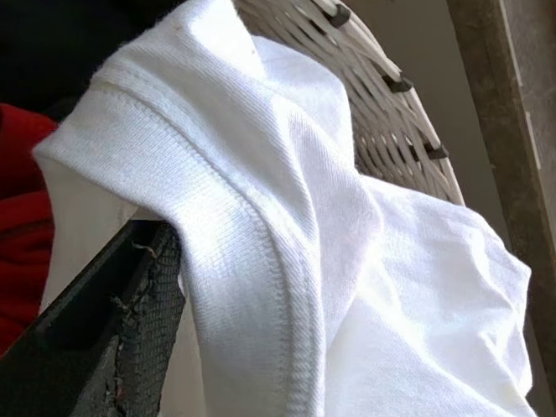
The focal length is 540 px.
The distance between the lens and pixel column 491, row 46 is 38.1 centimeters.
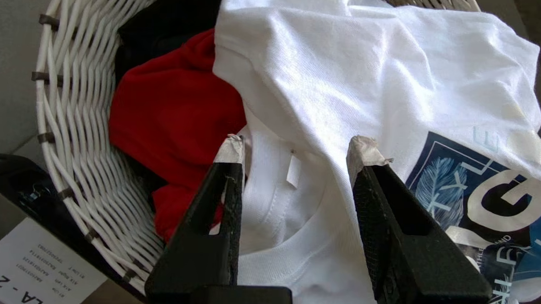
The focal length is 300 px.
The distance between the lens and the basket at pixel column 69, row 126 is 25.1 centimeters.
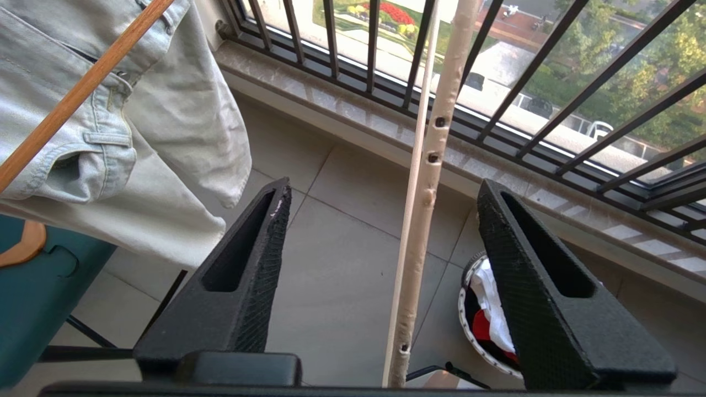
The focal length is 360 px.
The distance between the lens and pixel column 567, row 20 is 66.1 centimeters.
